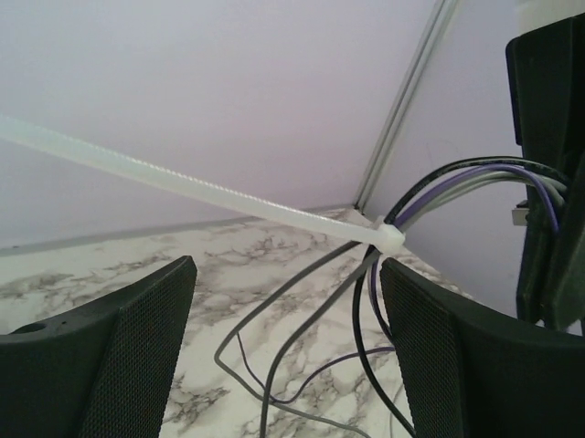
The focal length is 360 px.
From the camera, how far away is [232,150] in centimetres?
69.3

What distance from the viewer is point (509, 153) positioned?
0.737 metres

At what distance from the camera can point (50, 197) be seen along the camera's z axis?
53.8 cm

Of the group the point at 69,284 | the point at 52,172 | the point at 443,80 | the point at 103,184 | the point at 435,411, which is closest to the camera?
the point at 435,411

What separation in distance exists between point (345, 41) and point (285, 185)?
0.328 metres

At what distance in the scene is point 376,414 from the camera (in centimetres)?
44.8

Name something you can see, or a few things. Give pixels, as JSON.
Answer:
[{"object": "hanging wires", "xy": [295, 334]}, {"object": "white zip tie", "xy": [201, 189]}]

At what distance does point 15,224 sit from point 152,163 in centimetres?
21.8

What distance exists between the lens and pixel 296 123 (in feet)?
2.476

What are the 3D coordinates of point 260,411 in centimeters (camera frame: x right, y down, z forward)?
(-3.6, 22.0, 40.9)

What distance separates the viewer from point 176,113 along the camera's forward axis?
0.587 metres

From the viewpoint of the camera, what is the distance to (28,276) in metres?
0.478

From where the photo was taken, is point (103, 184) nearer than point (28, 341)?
No

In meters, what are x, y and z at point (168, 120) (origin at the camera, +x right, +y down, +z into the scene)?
(-0.203, -0.163, 0.585)

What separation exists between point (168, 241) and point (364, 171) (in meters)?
0.584

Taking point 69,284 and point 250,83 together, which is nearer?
point 69,284

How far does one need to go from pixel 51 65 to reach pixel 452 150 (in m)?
0.777

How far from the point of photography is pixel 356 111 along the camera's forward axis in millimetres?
844
